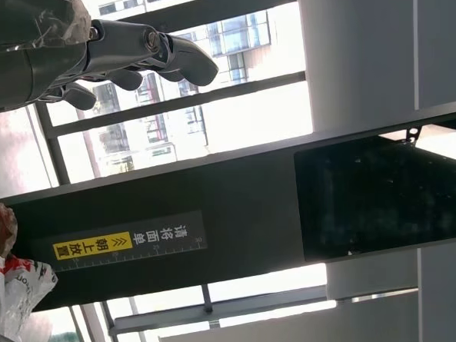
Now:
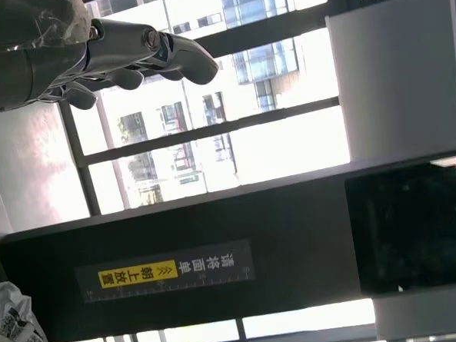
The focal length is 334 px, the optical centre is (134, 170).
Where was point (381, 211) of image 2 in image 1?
[326, 183]
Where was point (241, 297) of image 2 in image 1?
[194, 265]
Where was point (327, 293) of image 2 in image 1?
[274, 261]
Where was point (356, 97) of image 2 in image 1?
[320, 72]
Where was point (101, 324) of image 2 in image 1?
[61, 294]
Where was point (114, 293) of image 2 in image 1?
[70, 265]
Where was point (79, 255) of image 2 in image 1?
[34, 227]
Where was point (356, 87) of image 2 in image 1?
[320, 63]
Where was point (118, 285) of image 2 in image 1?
[73, 257]
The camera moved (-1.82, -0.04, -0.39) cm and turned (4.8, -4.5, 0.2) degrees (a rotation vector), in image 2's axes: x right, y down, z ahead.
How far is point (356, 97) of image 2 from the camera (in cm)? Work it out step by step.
Match in image 1: (320, 72)
Lens distortion: small
Without the rotation = (320, 72) rotated by (-4.8, 4.5, -0.2) degrees = (351, 97)
Disparity in x = 351 - 356 = -5 px, too small to triangulate
Depth by eye ≈ 191.3 cm
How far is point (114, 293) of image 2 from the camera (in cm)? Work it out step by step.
Match in image 1: (70, 265)
Lens distortion: small
Without the rotation = (70, 265) rotated by (-4.8, 4.5, -0.2) degrees = (96, 295)
Disparity in x = 96 - 114 = -18 px
Pixels from centre = 96 - 134 = -38 px
Depth = (focal length * move right - pixels from centre * move ahead) / disparity = (334 * (-1.82) - (-38) * (-0.39)) / (-18) = (-607.88 - 14.82) / (-18) = -622.7 / (-18) = 34.6 cm
